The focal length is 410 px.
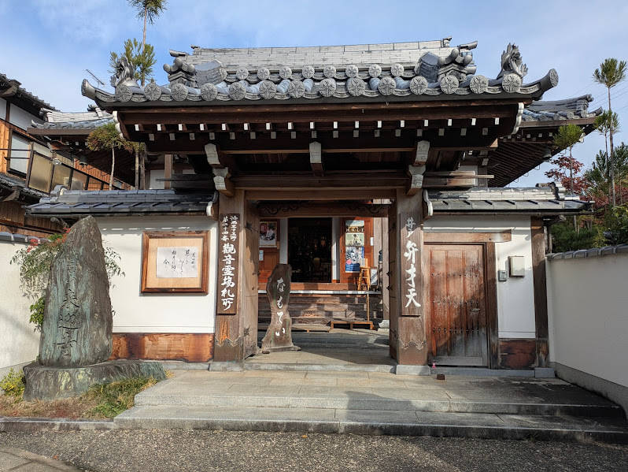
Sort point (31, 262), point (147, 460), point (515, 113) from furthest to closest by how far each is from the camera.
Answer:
point (31, 262), point (515, 113), point (147, 460)

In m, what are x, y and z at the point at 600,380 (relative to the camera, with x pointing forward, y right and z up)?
(5.51, 3.85, -1.94)

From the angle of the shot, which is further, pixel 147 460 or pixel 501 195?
pixel 501 195

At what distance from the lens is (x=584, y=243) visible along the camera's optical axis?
1034cm

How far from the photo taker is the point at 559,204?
262 inches

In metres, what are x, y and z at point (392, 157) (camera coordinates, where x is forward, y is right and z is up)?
(6.88, 1.31, 1.31)

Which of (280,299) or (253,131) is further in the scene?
(280,299)

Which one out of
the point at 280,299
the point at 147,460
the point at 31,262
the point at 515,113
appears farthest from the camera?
the point at 280,299

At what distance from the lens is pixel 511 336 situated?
677cm

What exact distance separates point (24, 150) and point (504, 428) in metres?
15.2

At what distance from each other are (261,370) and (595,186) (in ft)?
35.4

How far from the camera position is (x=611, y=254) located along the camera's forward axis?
5.32 meters

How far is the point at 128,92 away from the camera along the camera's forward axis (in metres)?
5.42

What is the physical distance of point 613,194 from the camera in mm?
9039

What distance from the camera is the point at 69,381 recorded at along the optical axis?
5.34m

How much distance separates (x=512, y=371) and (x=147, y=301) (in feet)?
20.6

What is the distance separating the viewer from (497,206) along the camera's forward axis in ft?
22.2

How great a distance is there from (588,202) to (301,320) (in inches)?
344

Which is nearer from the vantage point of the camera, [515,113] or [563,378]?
[515,113]

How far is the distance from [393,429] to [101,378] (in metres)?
3.89

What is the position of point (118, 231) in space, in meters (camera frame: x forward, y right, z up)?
(7.41, -3.53, 0.09)

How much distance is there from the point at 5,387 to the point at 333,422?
452 centimetres

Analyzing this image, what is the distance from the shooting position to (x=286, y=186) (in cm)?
718
